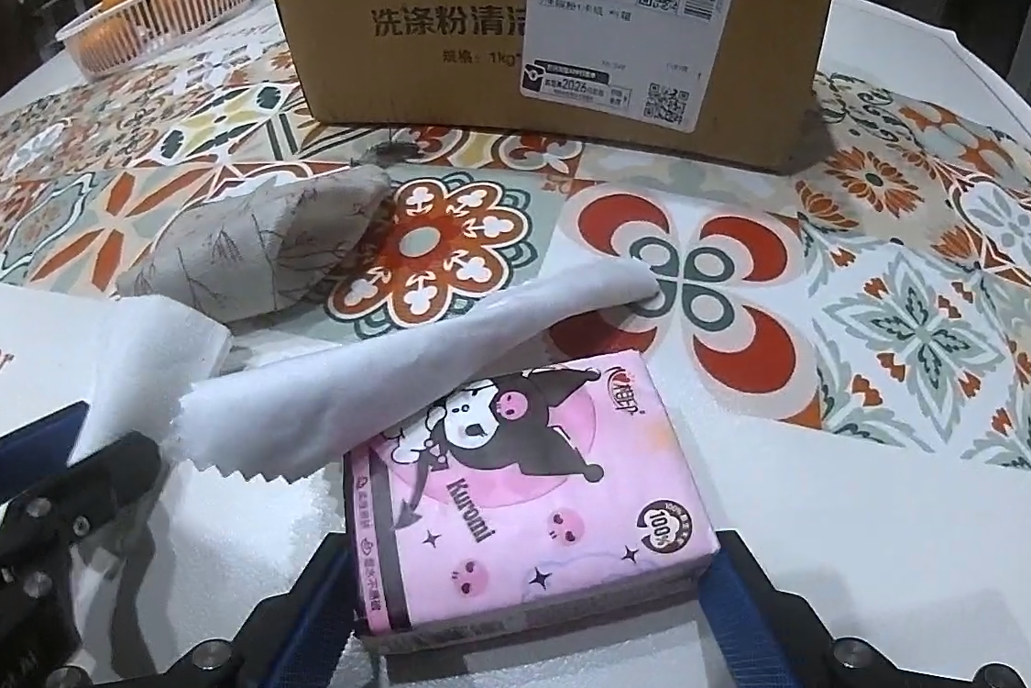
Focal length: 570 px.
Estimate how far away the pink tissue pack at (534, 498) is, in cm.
11.2
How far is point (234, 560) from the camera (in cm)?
12.8
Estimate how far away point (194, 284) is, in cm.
15.0
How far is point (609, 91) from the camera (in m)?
0.202
